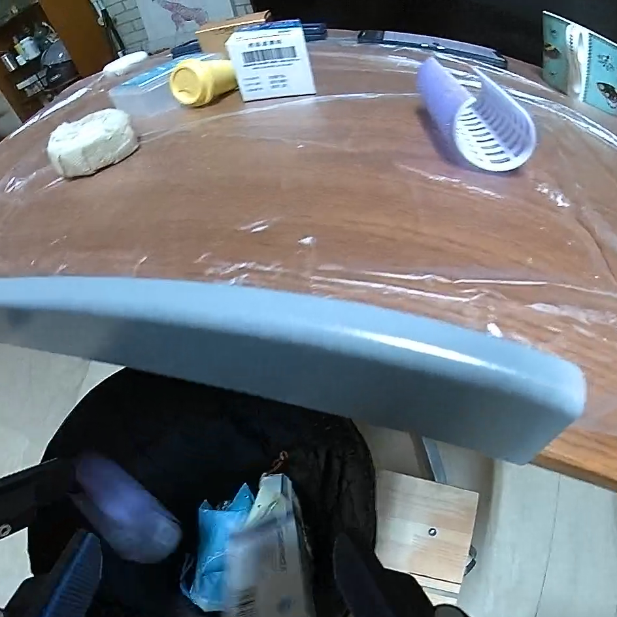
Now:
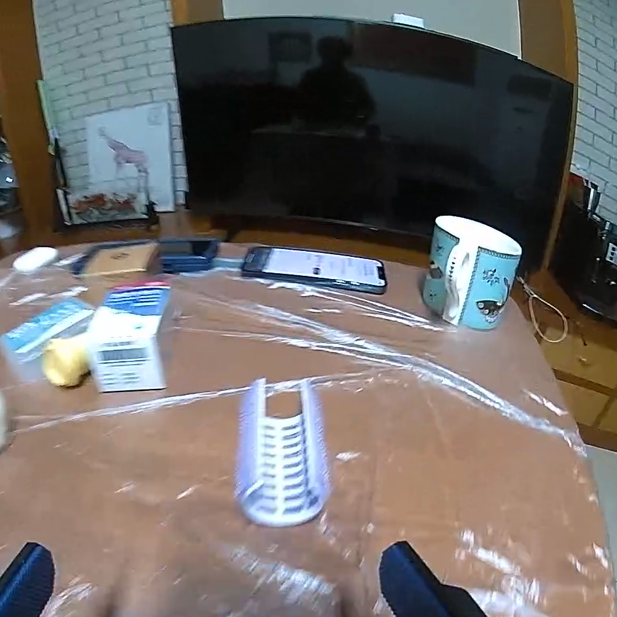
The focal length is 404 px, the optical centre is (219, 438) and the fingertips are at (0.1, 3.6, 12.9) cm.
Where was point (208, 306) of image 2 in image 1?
[335, 56]
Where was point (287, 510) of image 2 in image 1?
[495, 160]
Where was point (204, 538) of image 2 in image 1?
[409, 176]
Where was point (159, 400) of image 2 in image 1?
[313, 98]
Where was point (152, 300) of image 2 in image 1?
[287, 26]
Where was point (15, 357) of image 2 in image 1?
[132, 97]
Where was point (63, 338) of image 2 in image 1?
[193, 61]
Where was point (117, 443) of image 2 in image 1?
[276, 124]
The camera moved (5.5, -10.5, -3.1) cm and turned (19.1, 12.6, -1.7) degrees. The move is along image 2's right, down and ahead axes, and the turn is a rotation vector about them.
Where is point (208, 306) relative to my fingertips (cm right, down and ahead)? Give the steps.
Same point in image 1: (335, 56)
Lens distortion: too large to triangulate
Depth by eye ≈ 33.7 cm
Right of the camera ≈ -1.0 cm
Down from the camera ≈ -11.4 cm
From the fingertips = (right, down, depth) - fingertips = (-1.0, -11.4, 33.7) - (0.1, 3.6, 12.9) = (-1.1, -15.0, 20.8) cm
Between the fingers? no
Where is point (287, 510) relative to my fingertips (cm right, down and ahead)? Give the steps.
Same point in image 1: (495, 160)
Lens distortion: too large to triangulate
Depth by eye ≈ 19.1 cm
Right of the camera = (x - centre x) × depth / focal length = (287 - 219) × 19.1 / 404 = 3.2 cm
Down from the camera = (y - centre y) × depth / focal length = (510 - 438) × 19.1 / 404 = 3.4 cm
From the fingertips = (right, down, depth) - fingertips = (3.2, 3.4, 19.1) - (0.1, 3.6, 12.9) = (3.1, -0.2, 6.2) cm
Between the fingers? no
